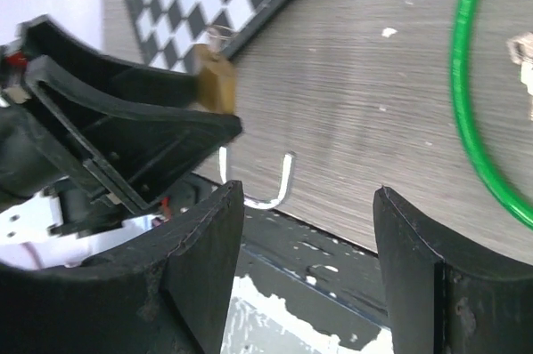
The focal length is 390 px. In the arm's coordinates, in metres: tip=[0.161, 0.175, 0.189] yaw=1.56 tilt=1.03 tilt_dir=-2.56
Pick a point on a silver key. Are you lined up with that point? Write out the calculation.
Silver key: pixel (529, 44)
Where the gripper would land if it went straight down: (471, 154)
Error right in the picture ~ 0.032 m
Error up in the picture ~ 0.073 m
Picture right, in the arm's axes = (cos(yaw), sin(yaw)) = (cos(1.56), sin(1.56)) = (0.011, 1.000)
Picture up, in the arm's axes = (-sin(yaw), cos(yaw)) = (-1.000, 0.011)
Move = error right * picture right + error up * picture up = 0.032 * (0.011, 1.000) + 0.073 * (-1.000, 0.011) = (-0.073, 0.033) m
Target = tip + move = (0.161, 0.175) + (-0.073, 0.033) = (0.088, 0.208) m
Distance to move = sqrt((-0.073)**2 + 0.033**2) = 0.080 m
Lined up (within 0.02 m)? 0.080 >= 0.02, so no
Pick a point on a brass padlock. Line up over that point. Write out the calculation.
Brass padlock: pixel (217, 76)
Where the gripper would land if it went straight down: (471, 154)
Error right in the picture ~ -0.115 m
Error up in the picture ~ 0.052 m
Picture right, in the arm's axes = (cos(yaw), sin(yaw)) = (cos(1.56), sin(1.56)) = (0.011, 1.000)
Picture up, in the arm's axes = (-sin(yaw), cos(yaw)) = (-1.000, 0.011)
Move = error right * picture right + error up * picture up = -0.115 * (0.011, 1.000) + 0.052 * (-1.000, 0.011) = (-0.053, -0.114) m
Target = tip + move = (0.161, 0.175) + (-0.053, -0.114) = (0.108, 0.061) m
Distance to move = sqrt((-0.053)**2 + (-0.114)**2) = 0.126 m
Lined up already (within 0.02 m)? 0.126 >= 0.02, so no
